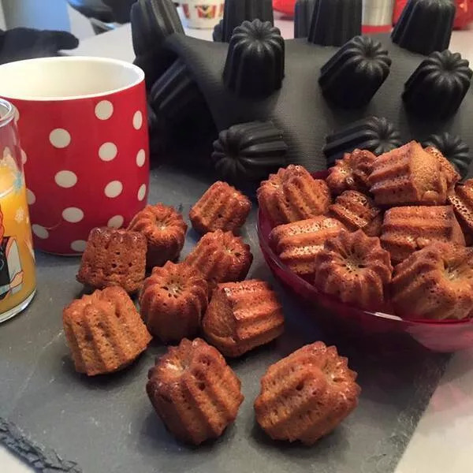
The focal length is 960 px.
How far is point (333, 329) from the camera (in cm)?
38.7
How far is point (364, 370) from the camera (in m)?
0.38
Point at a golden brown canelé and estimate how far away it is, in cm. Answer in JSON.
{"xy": [194, 391], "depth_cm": 34.3}
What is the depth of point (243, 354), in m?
0.38
